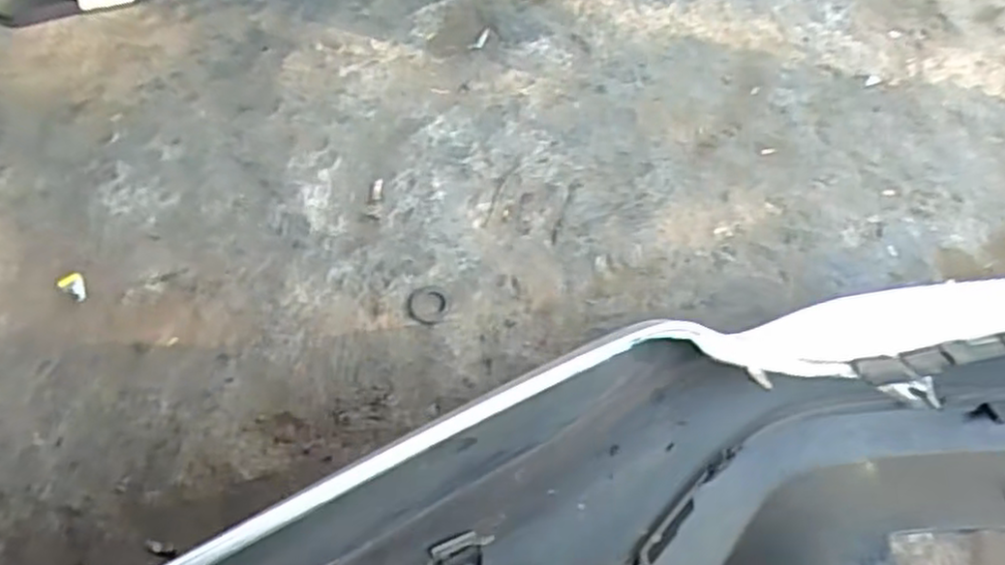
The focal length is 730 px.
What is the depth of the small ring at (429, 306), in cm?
78.3
